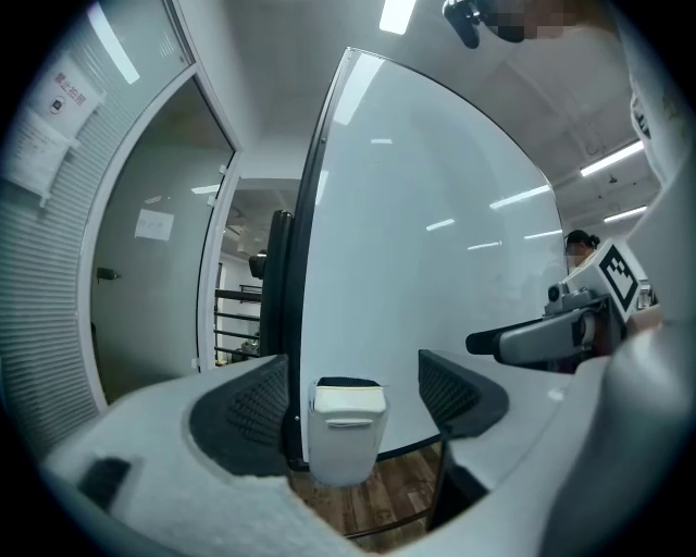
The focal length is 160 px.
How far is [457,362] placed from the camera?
2.43 inches

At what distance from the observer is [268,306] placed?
13.8 centimetres

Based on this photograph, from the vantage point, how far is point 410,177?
201 mm

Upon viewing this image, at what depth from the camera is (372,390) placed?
4.45 inches

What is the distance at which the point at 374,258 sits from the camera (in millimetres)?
180

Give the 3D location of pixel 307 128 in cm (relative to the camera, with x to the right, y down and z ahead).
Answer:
(-48.3, -166.3, 143.8)

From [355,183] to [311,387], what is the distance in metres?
0.236

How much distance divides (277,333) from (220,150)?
179.6 cm

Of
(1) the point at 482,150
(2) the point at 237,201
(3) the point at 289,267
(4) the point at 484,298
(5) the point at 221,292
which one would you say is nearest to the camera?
(3) the point at 289,267

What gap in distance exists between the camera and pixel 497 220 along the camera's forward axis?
0.813 ft

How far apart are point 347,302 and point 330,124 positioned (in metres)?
0.238

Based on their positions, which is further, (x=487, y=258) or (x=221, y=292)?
(x=221, y=292)

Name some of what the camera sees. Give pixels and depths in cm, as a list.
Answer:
- eraser (346, 384): 11.9 cm

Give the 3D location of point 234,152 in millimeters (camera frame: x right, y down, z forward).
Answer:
(-1140, -1224, 1182)

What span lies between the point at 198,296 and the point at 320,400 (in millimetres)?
1525

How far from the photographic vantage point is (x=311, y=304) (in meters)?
0.160

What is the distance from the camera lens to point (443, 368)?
0.207ft

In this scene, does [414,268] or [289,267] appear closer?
[289,267]
